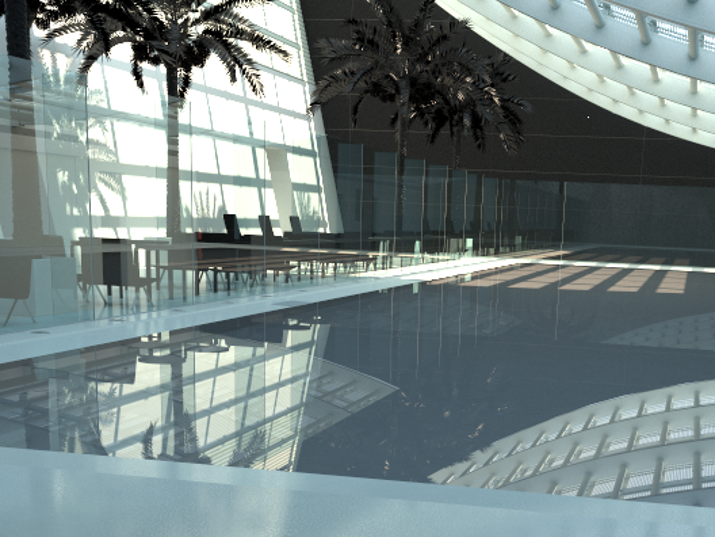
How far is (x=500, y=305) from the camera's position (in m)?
19.6

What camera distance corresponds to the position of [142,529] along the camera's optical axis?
491 centimetres

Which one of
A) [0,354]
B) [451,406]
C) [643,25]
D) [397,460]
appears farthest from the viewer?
[643,25]

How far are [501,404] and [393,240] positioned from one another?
18760mm

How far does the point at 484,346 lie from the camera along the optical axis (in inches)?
517

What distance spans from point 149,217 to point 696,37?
10.7 metres

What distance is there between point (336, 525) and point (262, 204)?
1453 centimetres

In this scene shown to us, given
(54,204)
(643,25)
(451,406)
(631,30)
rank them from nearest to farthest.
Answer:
(451,406) → (54,204) → (643,25) → (631,30)

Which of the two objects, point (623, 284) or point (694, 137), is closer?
point (623, 284)

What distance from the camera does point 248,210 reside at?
61.7ft

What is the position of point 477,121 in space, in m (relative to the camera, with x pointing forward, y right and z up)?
(40.42, 3.94, 4.66)

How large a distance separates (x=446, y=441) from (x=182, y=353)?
4.77 meters

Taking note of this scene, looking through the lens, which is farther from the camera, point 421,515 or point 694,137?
point 694,137

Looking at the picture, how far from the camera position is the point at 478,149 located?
42.7 meters

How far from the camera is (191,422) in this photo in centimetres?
778

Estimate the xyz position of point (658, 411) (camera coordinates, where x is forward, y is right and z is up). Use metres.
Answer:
(8.85, 2.28, -1.05)

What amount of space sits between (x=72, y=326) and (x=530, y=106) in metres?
29.2

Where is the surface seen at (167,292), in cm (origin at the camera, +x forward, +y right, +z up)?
(1599, -248, -33)

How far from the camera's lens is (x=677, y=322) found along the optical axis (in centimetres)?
1757

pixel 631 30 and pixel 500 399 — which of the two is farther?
pixel 631 30

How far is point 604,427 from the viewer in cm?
804

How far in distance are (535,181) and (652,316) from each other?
24.0 meters

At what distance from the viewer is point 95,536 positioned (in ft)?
15.7
